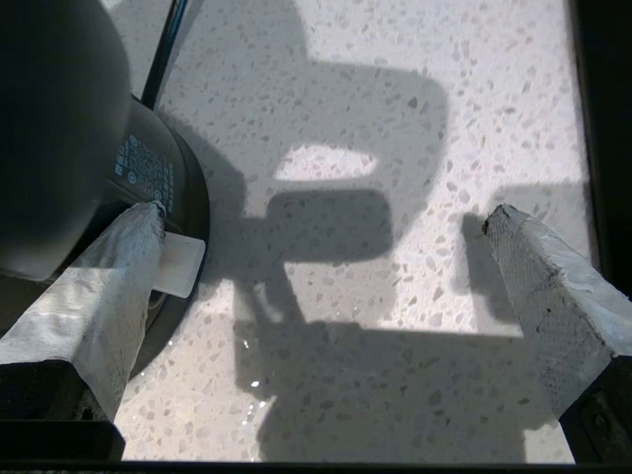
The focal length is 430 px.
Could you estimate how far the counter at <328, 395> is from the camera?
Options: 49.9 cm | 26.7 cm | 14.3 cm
14.3 cm
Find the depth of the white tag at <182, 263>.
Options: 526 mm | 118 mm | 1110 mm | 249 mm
118 mm
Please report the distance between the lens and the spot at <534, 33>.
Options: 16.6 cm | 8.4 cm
16.6 cm
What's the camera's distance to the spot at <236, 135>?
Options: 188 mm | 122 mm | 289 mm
188 mm
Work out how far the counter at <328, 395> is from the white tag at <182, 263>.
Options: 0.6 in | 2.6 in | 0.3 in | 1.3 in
2.6 in
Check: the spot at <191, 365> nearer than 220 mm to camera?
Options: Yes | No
Yes
